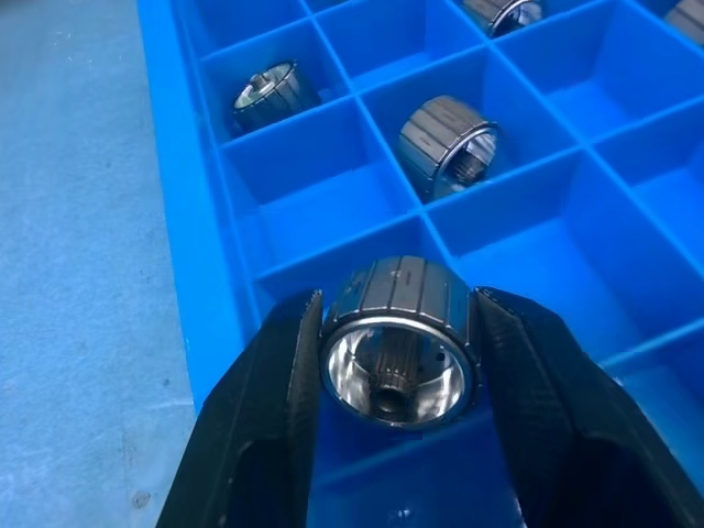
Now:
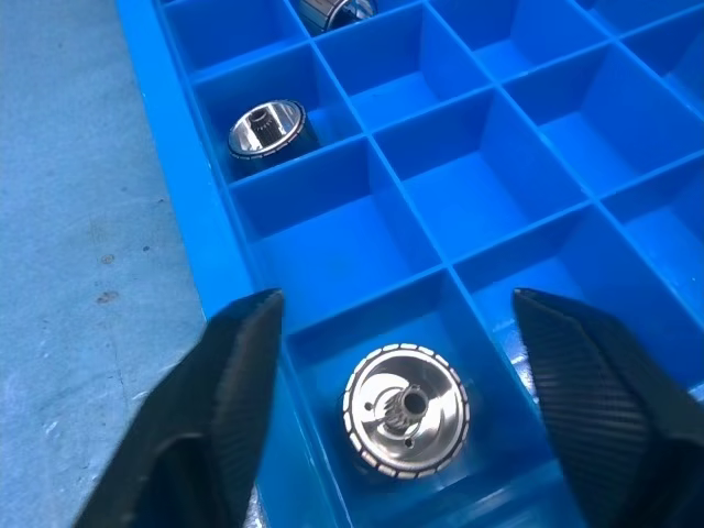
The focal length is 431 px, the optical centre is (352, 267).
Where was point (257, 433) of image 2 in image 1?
on the gripper
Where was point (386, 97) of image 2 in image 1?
[499, 263]
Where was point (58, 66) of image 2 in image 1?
[92, 190]
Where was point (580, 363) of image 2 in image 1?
on the gripper
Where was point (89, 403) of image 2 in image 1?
out of view
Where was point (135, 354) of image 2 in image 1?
out of view
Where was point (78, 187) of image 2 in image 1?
[99, 368]
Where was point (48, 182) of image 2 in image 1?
[66, 356]
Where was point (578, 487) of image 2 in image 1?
on the gripper
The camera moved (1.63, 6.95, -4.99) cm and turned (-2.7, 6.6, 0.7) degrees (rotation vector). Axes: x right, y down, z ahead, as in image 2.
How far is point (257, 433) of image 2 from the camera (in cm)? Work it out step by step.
Match in image 1: it moves with the camera, so can't triangulate
Estimated depth ≈ 7.8 cm
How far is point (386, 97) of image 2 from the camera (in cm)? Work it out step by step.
Match in image 1: (499, 263)
Lens distortion: small
Without the rotation = (499, 263) rotated by (2.7, -6.6, -0.7) degrees = (445, 242)
Disparity in y = 242 - 97 = 145 px
Pixels from centre = 242 - 267 = -25 px
Depth = (focal length × move down - pixels from centre × move ahead) / disparity = (431 × 6.95 - (-25) × (-4.99)) / 145 = (2995.45 - 124.75) / 145 = 2870.7 / 145 = 19.8 cm
